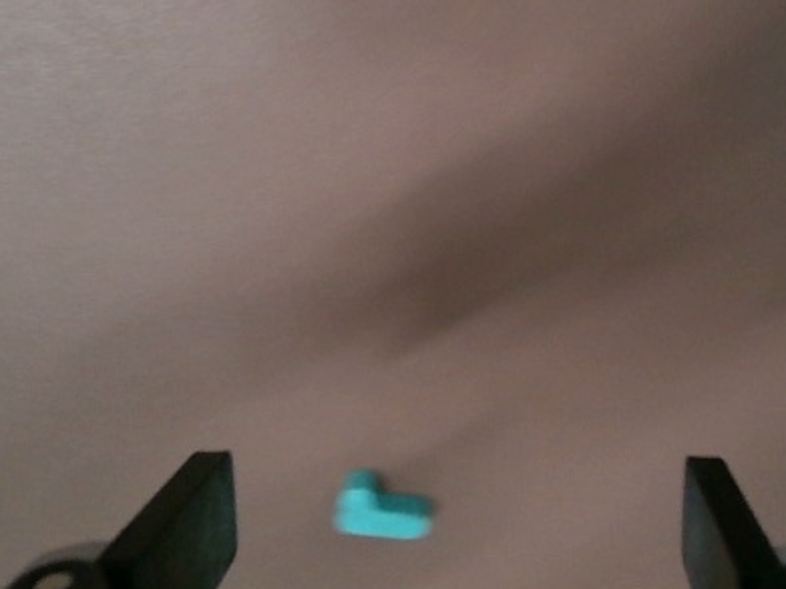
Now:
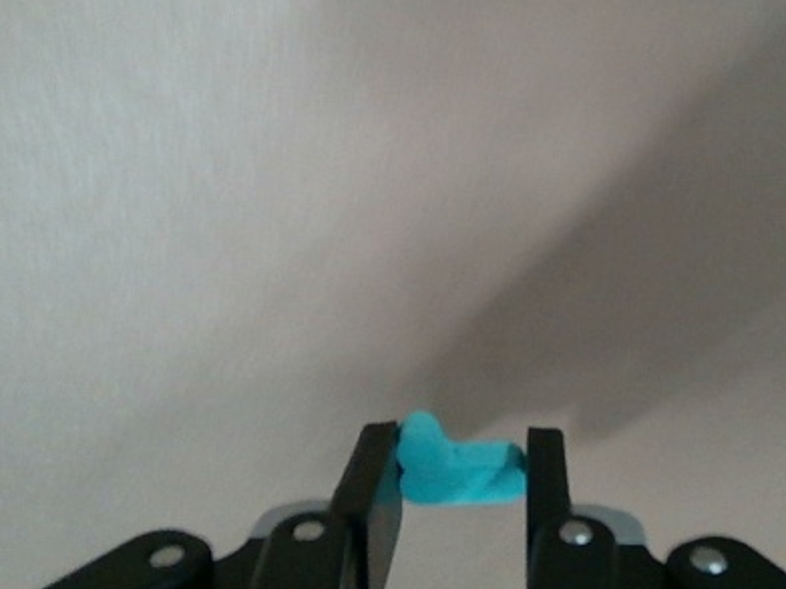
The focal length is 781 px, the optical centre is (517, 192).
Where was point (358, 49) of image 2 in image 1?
[380, 184]
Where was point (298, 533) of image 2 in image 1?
on the gripper
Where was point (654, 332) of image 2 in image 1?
[557, 419]
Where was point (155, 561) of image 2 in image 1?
on the gripper
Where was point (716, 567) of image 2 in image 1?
on the gripper
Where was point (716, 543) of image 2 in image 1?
on the gripper
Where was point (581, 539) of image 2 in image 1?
on the gripper
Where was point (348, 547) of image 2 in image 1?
on the gripper
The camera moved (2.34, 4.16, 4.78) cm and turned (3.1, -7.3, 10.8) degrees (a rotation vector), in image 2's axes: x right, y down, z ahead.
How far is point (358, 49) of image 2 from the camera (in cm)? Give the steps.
Same point in image 1: (380, 184)
Lens distortion: small
Corrected for the turn = (380, 184) rotated by (-3.1, 7.3, -10.8) degrees = (485, 242)
Shift in y = 242 - 49 = 193 px
Pixels from centre = 242 - 192 = 50 px
Depth = (focal length × move down - pixels from centre × move ahead) / shift = (781 × 4.16 - 50 × 4.78) / 193 = (3248.96 - 239) / 193 = 3009.96 / 193 = 15.6 cm
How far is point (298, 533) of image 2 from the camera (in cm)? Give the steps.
Same point in image 1: it moves with the camera, so can't triangulate
Depth ≈ 11.6 cm
